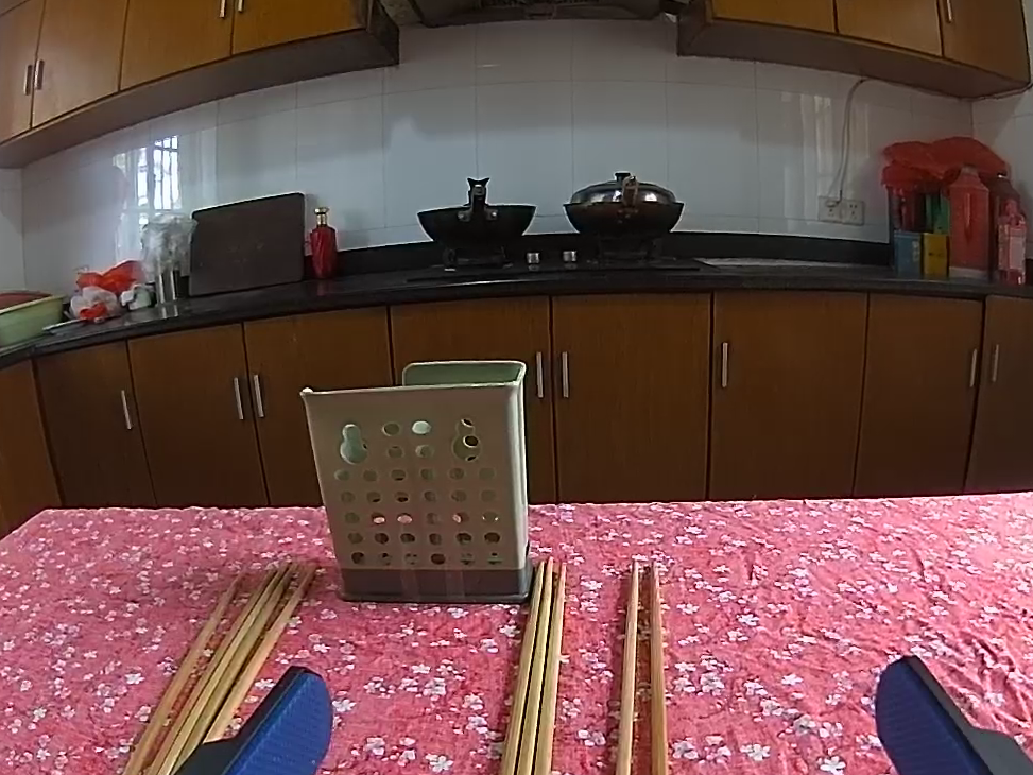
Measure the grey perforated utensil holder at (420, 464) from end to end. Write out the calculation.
Actual size ≈ 15.6 cm
Edges: (412, 364), (420, 601)
Size in pixels = √((420 − 412)² + (601 − 364)²) = 237 px
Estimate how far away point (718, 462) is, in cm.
164.5
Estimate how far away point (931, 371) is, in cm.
160.2
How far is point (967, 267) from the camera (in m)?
1.715
